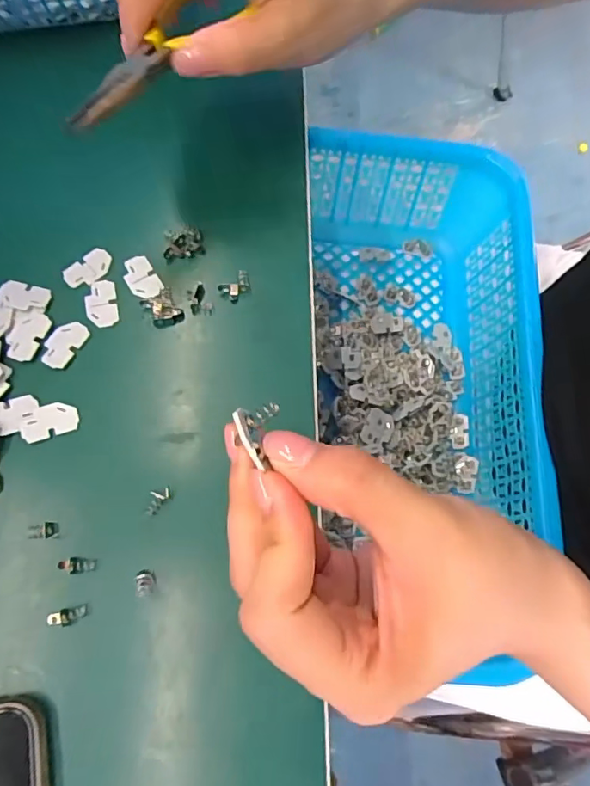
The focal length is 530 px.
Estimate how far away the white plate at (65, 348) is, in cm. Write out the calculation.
Endpoints: (81, 323), (47, 366)
Real size: about 2.8 cm
Apparent size = sqrt((81 - 47)^2 + (366 - 323)^2) = 55 px
Distance from the camera = focal length * real size / apparent size = 530 * 2.8 / 55 = 27.0 cm
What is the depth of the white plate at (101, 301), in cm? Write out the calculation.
Endpoints: (102, 280), (102, 328)
Real size: about 2.5 cm
Apparent size = 328 - 280 = 48 px
Distance from the camera = focal length * real size / apparent size = 530 * 2.5 / 48 = 27.6 cm
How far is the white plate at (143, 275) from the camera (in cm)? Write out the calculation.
Endpoints: (129, 258), (153, 297)
Real size: about 2.5 cm
Apparent size = sqrt((153 - 129)^2 + (297 - 258)^2) = 46 px
Distance from the camera = focal length * real size / apparent size = 530 * 2.5 / 46 = 28.8 cm
